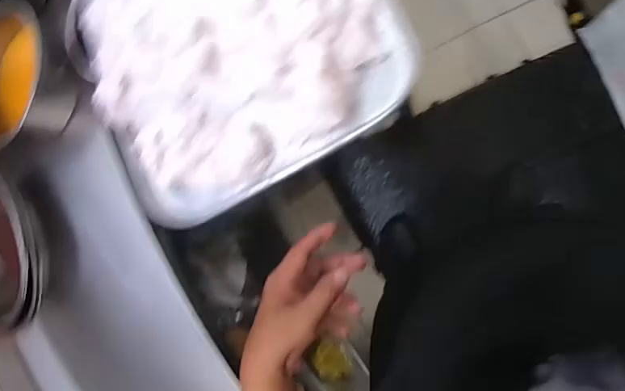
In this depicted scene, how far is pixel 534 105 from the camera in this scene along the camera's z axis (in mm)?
1270

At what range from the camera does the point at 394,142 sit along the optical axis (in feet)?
4.649

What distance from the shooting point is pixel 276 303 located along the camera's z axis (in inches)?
17.89

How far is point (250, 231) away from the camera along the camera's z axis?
109.9cm

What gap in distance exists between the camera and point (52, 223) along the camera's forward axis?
65.3cm

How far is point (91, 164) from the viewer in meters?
0.649

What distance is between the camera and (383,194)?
144.9 cm

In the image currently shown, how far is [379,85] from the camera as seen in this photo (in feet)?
1.723

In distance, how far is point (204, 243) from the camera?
1.013 metres
